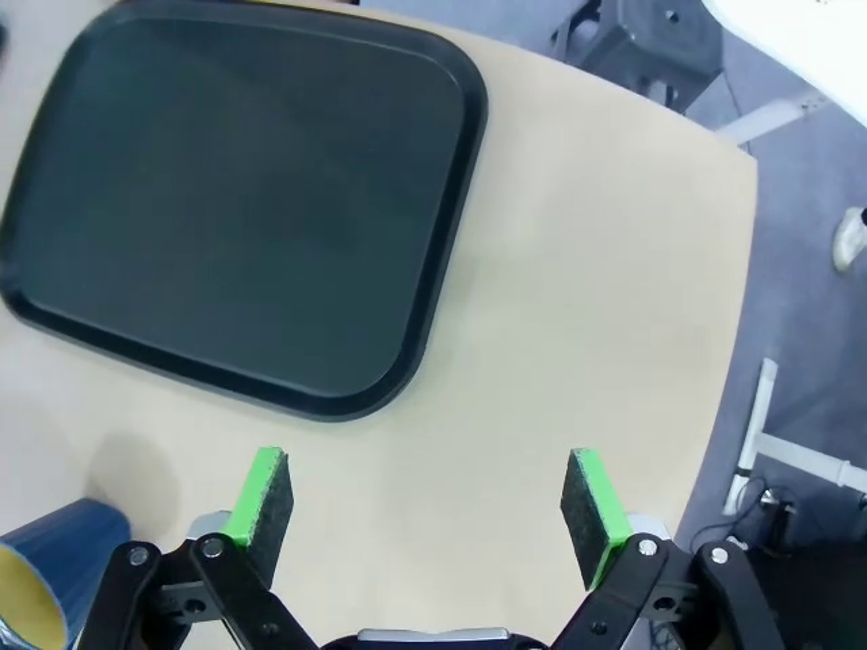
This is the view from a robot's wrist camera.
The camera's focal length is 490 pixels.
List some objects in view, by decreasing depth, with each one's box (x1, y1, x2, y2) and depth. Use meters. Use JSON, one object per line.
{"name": "gray plastic stool", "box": [553, 0, 722, 112], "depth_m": 0.818}
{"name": "white table", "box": [0, 0, 756, 642], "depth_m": 0.327}
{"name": "black tray", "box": [0, 0, 486, 420], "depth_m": 0.298}

